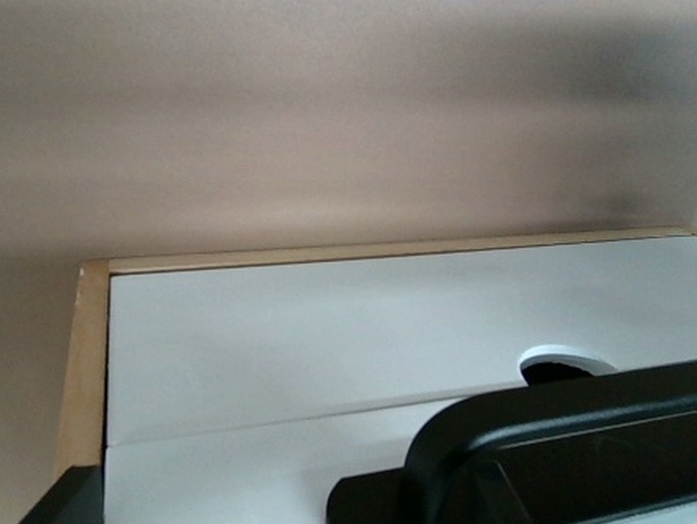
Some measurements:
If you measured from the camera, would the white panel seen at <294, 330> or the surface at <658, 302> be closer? The white panel seen at <294, 330>.
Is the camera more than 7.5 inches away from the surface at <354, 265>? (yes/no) Yes.
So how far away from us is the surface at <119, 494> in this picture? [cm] Approximately 16.5 centimeters.
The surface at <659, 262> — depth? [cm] Approximately 32.3 centimeters.
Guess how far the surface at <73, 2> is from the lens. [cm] Approximately 21.5 centimeters.
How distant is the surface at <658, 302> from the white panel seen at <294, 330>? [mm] Approximately 171 millimeters.
